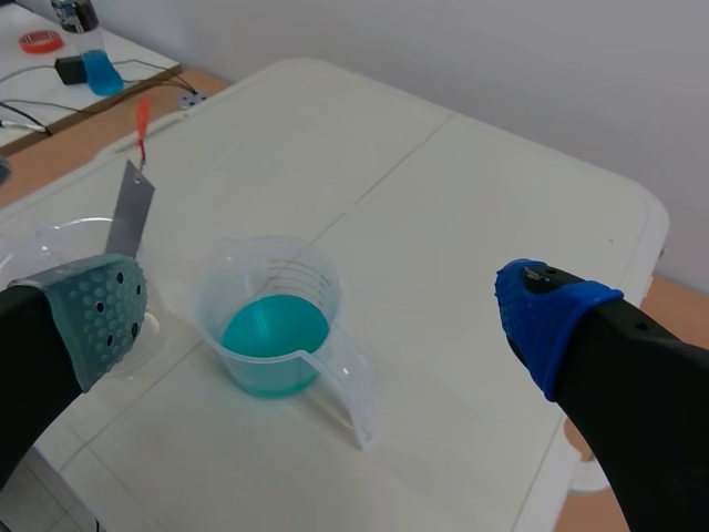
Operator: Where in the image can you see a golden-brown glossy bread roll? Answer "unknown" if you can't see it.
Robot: unknown
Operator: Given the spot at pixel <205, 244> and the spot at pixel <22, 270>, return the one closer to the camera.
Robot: The spot at pixel <22, 270>.
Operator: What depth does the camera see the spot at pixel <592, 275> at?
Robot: 40.3 cm.
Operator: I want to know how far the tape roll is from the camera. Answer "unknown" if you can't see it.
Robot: 104.9 cm.
